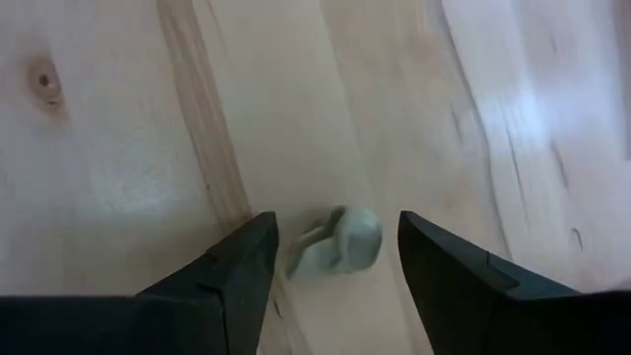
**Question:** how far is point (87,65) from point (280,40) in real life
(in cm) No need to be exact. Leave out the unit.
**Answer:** 6

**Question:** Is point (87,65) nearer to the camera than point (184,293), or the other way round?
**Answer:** point (184,293)

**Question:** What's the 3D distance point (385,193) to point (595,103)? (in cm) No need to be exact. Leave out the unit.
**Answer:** 12

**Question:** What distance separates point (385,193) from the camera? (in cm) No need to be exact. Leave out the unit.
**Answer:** 12

